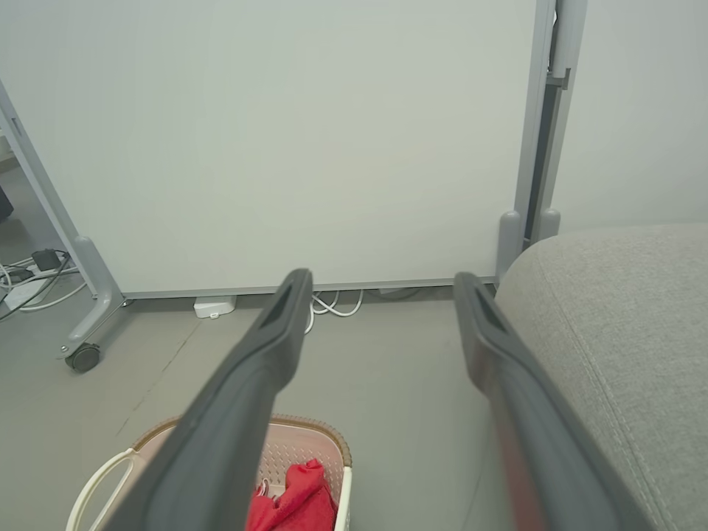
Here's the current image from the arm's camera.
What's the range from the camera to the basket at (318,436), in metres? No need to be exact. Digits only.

0.46

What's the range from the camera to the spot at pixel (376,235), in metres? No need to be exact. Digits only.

0.77

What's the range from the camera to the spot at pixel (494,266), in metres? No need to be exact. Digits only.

0.79

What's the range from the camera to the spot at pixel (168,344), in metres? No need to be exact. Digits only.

0.86

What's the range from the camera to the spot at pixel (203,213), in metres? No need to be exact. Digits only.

0.78

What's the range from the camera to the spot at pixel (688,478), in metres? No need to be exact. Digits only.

0.18

